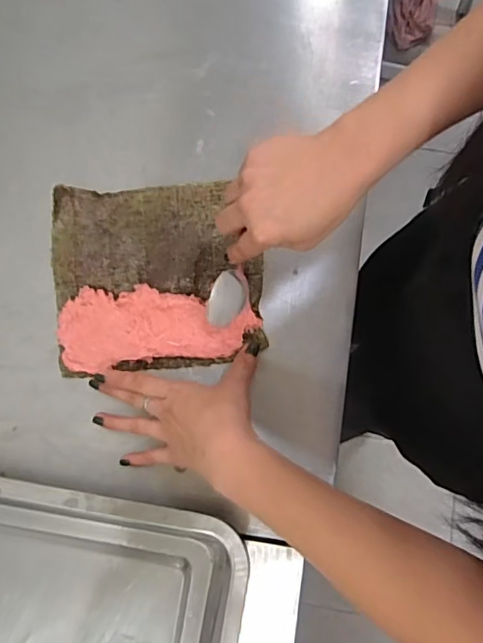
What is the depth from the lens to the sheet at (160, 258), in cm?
48.8
